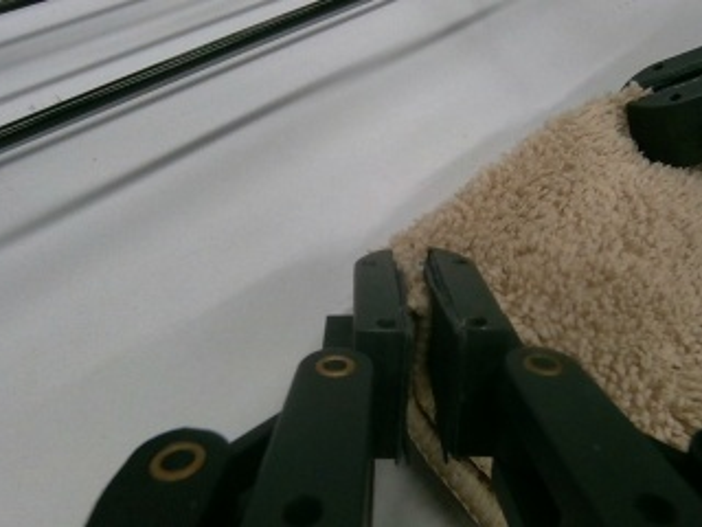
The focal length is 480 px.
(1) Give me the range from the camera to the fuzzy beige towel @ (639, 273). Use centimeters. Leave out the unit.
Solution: 10.5
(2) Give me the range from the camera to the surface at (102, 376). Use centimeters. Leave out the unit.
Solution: 10.2
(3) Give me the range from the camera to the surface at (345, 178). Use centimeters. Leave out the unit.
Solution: 13.2
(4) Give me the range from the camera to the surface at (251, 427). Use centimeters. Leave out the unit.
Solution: 10.2
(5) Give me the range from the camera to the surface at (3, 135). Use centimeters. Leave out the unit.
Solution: 12.1
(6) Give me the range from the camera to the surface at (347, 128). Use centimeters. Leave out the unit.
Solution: 13.9
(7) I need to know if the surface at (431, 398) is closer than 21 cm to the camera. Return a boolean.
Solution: True
